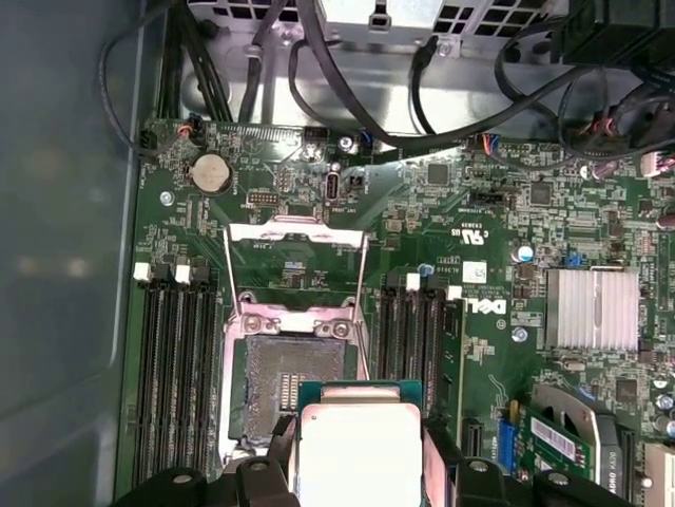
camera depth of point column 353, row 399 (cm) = 15.2
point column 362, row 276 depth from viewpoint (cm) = 22.6
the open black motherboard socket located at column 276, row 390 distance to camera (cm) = 22.0
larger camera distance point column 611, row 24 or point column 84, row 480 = point column 84, row 480
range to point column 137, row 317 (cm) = 22.0
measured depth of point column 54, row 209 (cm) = 16.1
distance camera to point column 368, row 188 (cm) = 23.1
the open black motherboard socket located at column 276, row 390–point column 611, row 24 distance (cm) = 21.9
